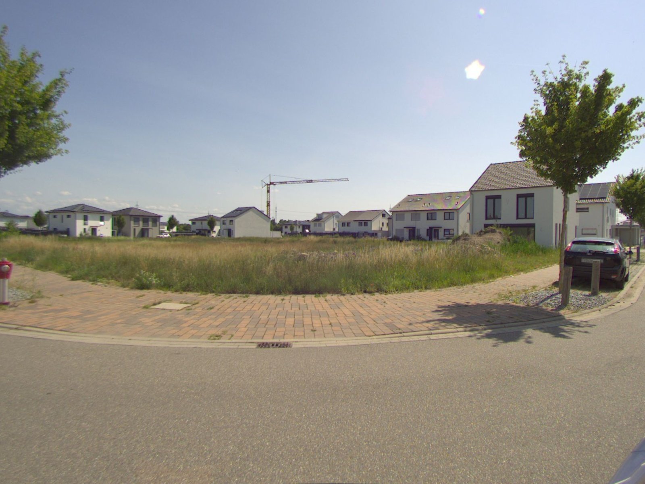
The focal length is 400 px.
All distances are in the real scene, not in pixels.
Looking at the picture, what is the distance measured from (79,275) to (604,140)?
14.9 m

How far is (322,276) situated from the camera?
1040 centimetres

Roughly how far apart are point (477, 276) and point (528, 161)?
12.2ft

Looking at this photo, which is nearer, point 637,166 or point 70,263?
point 70,263

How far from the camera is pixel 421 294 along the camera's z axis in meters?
9.77

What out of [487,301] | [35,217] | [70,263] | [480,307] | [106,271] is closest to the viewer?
[480,307]

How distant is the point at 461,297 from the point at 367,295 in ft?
7.37

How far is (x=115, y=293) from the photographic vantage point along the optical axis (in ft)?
33.3

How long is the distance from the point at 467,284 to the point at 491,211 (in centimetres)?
3651

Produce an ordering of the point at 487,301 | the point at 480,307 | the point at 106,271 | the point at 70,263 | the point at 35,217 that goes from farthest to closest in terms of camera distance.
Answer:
the point at 35,217, the point at 70,263, the point at 106,271, the point at 487,301, the point at 480,307

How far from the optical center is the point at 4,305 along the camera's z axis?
27.9 ft

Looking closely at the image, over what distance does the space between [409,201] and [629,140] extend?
2740 inches

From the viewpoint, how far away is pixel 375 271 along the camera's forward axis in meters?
11.0

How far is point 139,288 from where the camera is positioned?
10.7 metres

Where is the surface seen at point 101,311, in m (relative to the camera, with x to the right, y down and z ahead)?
(-4.38, 1.33, 8.13)

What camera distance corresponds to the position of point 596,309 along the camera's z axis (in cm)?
842

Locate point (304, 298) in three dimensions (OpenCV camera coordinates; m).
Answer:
(-0.40, 1.25, 9.26)

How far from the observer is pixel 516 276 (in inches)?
539

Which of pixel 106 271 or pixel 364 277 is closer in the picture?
pixel 364 277

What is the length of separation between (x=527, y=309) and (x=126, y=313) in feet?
26.5

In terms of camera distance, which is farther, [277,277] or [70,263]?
[70,263]

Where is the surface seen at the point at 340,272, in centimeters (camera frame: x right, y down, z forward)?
(50, 80, 1094)

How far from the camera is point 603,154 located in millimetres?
8921
